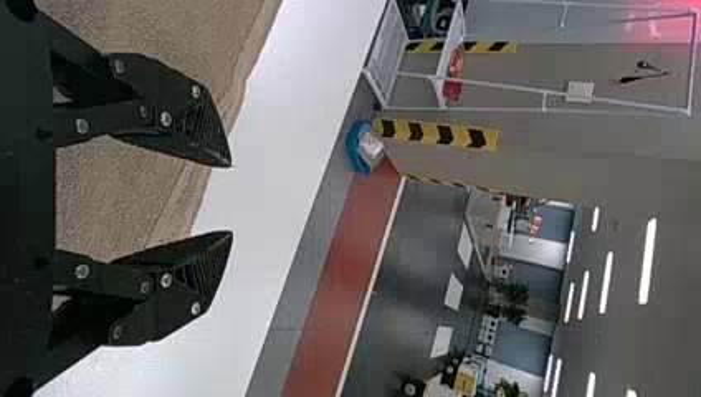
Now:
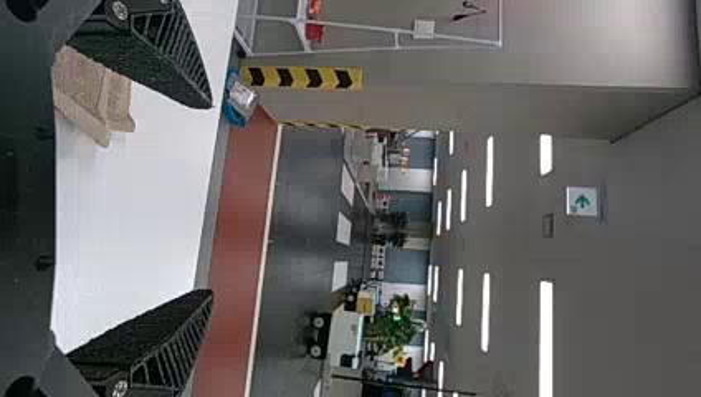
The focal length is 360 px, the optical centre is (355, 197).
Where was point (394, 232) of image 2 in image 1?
[511, 306]
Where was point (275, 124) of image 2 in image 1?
[399, 176]
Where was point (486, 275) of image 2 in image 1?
[631, 392]
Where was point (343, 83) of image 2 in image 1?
[475, 143]
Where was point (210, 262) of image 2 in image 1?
[311, 303]
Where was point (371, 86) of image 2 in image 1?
[506, 149]
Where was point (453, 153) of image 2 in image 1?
[597, 230]
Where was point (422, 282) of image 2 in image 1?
[538, 372]
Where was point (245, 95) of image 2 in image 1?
[374, 145]
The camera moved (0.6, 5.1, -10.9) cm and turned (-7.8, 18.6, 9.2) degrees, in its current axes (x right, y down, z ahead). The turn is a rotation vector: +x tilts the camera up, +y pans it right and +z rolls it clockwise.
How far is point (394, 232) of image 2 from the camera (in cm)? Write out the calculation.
Match in image 1: (511, 306)
Lens distortion: small
With the camera's turn undone = (511, 306) rotated by (7.8, -18.6, -9.2) degrees = (393, 233)
Shift in x = 393 − 394 = -1 px, too small to triangulate
Depth ≈ 1538.2 cm
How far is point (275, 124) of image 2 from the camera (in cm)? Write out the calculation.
Match in image 1: (399, 176)
Lens distortion: small
With the camera's turn undone = (399, 176) rotated by (7.8, -18.6, -9.2) degrees = (273, 128)
Shift in y = 128 − 124 = 4 px, too small to triangulate
Depth ≈ 308.3 cm
